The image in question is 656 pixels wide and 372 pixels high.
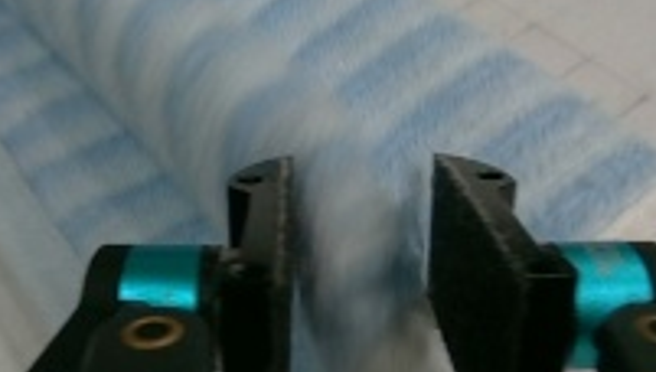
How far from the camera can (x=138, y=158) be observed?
0.588ft

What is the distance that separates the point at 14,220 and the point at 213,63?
68 millimetres

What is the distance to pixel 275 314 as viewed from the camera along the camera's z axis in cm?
7.2

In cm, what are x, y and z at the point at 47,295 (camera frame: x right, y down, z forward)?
(-6.3, 2.5, 15.6)

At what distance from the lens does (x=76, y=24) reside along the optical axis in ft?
0.559

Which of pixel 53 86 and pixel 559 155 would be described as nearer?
pixel 559 155

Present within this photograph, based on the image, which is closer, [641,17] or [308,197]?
[308,197]

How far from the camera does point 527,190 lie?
0.124 m

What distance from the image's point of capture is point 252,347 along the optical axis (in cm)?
7.2

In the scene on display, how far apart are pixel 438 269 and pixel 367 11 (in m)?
0.093

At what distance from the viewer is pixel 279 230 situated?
0.080m

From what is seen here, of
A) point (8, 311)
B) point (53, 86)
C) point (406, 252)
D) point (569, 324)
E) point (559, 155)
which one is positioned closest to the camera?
point (569, 324)

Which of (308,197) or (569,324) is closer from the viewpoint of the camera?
(569,324)

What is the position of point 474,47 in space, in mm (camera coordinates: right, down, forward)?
(33, -31, 162)

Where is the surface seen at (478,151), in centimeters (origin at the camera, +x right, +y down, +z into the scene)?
(2.8, -0.6, 13.4)

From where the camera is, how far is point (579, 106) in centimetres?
14.0

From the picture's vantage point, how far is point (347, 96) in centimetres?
15.5

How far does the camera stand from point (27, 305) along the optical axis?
0.156 m

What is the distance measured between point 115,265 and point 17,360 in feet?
0.285

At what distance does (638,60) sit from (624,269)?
0.474 ft

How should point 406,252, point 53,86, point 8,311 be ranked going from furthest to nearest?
point 53,86, point 8,311, point 406,252

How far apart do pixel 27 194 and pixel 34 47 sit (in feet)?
0.181
